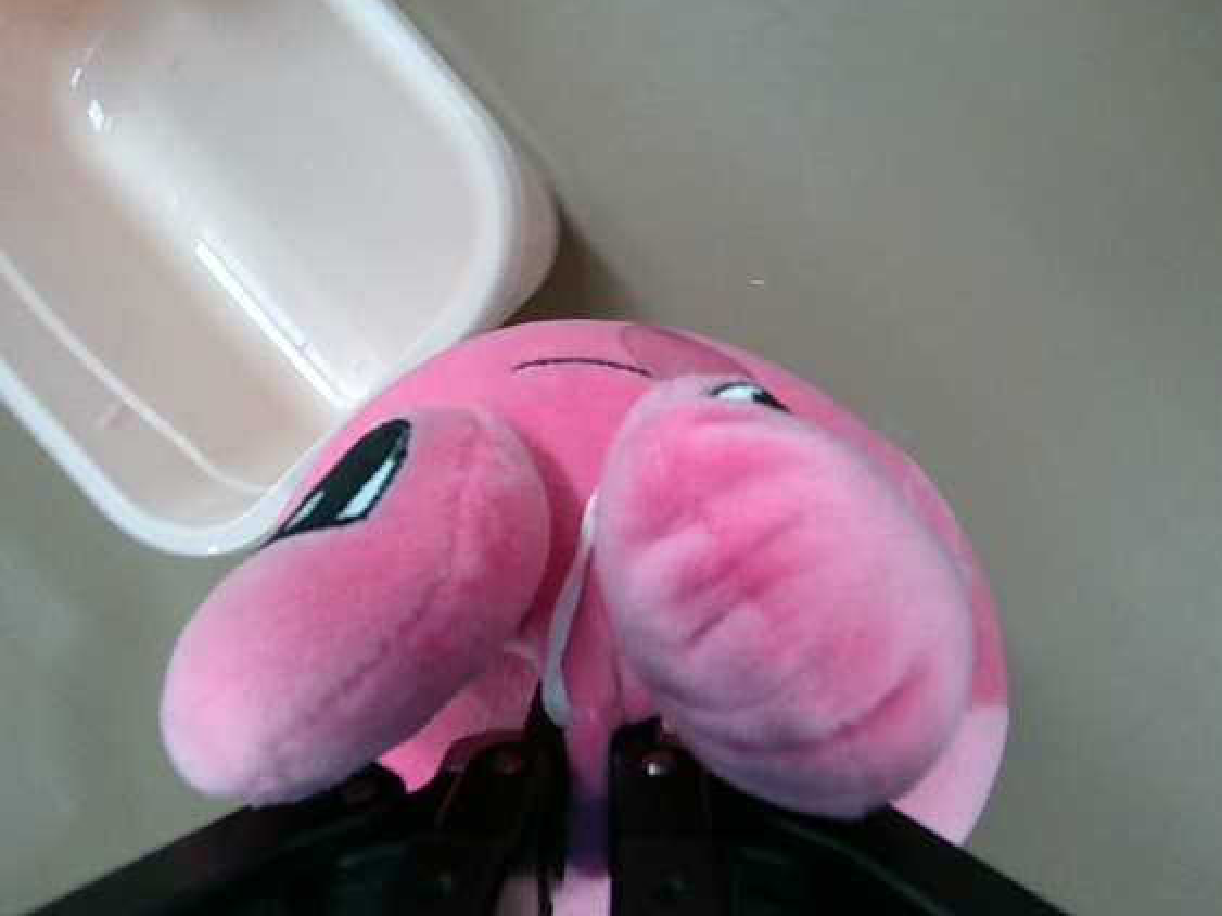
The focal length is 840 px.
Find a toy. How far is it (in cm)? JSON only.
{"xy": [624, 515], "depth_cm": 10.9}
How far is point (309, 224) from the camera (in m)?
0.47
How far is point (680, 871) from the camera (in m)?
0.09
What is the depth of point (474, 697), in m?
0.13
